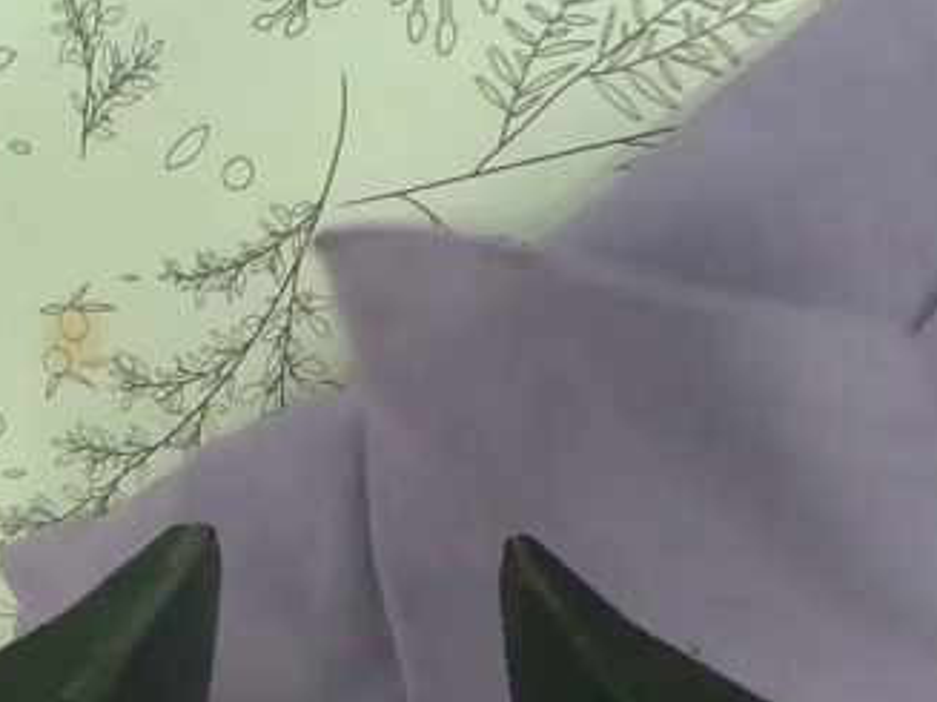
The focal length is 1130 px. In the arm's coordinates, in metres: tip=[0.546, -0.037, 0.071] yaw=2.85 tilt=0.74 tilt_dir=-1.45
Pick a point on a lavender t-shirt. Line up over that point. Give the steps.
Lavender t-shirt: at (815, 436)
Where the gripper would land: (442, 476)
Gap right in the image ≈ 0.058 m
Gap up in the image ≈ 0.013 m
Image right, in the arm's axes = (cos(yaw), sin(yaw)) = (cos(2.85), sin(2.85)) = (-0.958, 0.287)
Image up, in the arm's axes = (-sin(yaw), cos(yaw)) = (-0.287, -0.958)
Move = gap right · image right + gap up · image up = 0.058 · (-0.958, 0.287) + 0.013 · (-0.287, -0.958) = (-0.059, 0.004) m
Target = tip + move = (0.546, -0.037) + (-0.059, 0.004) = (0.487, -0.033) m
Distance to move = √((-0.059)² + 0.004²) = 0.059 m
Lined up before the move (within 0.02 m)? 0.059 ≥ 0.02, so no
